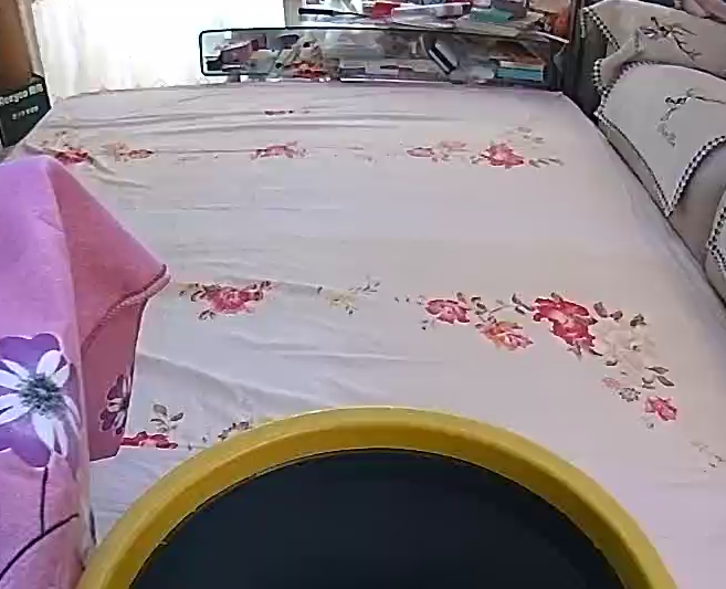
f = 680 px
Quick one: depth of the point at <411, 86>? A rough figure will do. Estimated at 222 cm.
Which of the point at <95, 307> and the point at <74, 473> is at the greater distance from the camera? That would be the point at <95, 307>.
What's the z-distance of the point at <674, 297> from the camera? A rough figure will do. Estimated at 125 cm.
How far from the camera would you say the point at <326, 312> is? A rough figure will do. The point at <326, 312> sits about 115 cm away.
